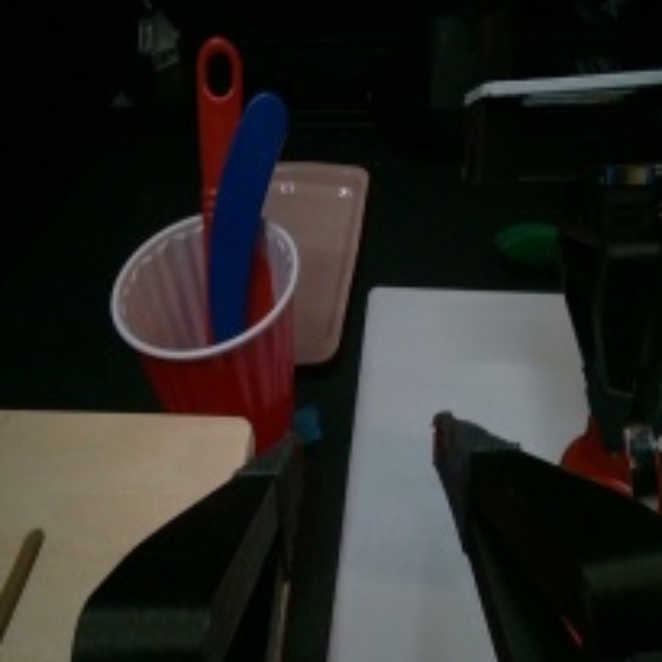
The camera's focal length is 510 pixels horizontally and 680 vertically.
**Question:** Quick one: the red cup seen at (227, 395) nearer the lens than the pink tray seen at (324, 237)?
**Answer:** Yes

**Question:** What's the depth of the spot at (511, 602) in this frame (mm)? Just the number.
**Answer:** 107

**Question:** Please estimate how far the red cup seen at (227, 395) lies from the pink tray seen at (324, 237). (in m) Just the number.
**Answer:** 0.230

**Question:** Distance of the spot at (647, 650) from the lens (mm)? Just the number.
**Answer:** 67

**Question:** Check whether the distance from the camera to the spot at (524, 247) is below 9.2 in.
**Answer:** No

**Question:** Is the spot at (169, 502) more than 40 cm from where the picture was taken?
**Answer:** No

